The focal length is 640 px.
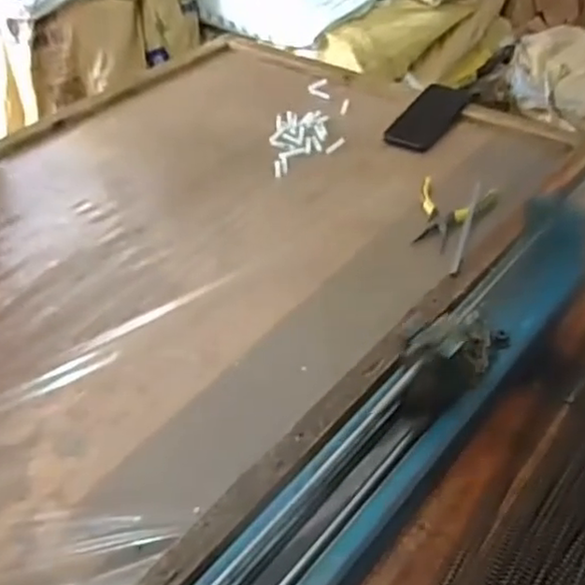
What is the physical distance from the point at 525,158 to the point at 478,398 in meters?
0.54

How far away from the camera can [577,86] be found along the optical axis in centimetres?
186.8

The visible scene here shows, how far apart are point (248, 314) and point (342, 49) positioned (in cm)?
127.9

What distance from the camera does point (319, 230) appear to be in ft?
2.88

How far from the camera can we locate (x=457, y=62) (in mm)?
2109

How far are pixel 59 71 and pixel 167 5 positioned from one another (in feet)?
1.45

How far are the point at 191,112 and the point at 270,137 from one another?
0.536 feet

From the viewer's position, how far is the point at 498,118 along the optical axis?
3.359 feet

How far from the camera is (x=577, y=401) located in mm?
597

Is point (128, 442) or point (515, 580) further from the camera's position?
point (128, 442)

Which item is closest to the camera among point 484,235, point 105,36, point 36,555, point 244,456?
point 36,555

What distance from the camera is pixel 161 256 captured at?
33.96 inches

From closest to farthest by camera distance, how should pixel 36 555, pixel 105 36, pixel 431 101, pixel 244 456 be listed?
pixel 36 555
pixel 244 456
pixel 431 101
pixel 105 36

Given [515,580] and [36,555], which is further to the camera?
[36,555]

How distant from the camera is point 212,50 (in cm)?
134.5

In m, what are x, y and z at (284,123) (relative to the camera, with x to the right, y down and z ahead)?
(-0.007, -0.276, 1.093)

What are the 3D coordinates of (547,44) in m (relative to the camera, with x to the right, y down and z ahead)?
(0.814, -0.790, 2.000)

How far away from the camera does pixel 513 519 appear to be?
0.52m

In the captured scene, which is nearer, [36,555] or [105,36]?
[36,555]

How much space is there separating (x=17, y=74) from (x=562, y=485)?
1921mm

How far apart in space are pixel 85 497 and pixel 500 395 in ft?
1.29

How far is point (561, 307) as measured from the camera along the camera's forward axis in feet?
1.98

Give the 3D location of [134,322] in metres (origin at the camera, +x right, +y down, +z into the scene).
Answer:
(-0.183, 0.038, 0.802)
